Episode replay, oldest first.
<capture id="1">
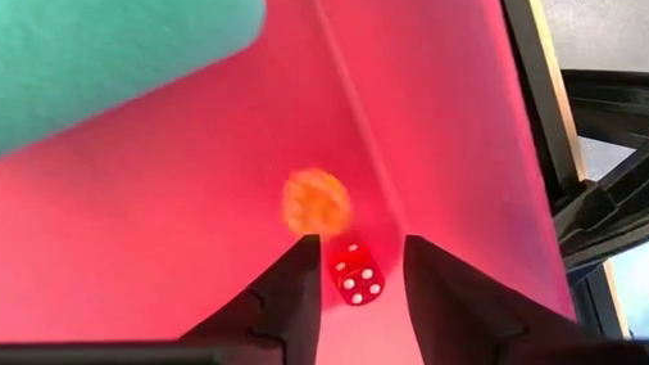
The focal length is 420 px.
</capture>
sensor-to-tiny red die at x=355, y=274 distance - 12.2 centimetres
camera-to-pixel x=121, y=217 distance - 11.1 centimetres
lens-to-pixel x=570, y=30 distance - 106.0 centimetres
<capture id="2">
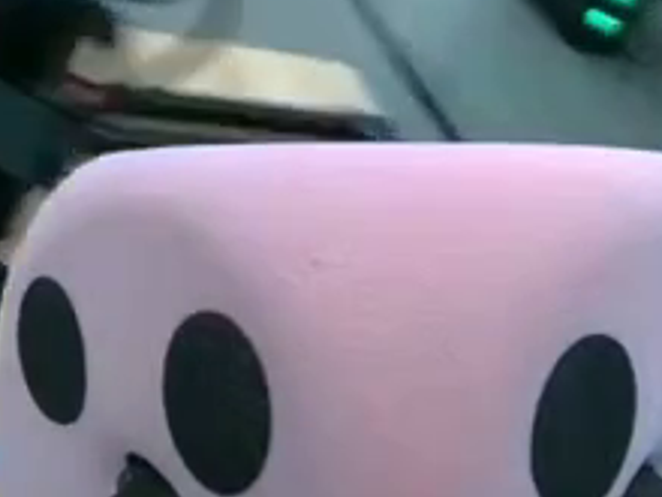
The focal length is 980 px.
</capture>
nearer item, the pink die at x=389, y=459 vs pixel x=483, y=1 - The pink die at x=389, y=459
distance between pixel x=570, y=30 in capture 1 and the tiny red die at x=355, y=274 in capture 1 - 120.1 centimetres
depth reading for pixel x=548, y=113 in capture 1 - 11.5 centimetres
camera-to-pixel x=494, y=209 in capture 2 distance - 8.8 centimetres
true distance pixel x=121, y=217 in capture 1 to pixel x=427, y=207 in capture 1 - 8.4 centimetres
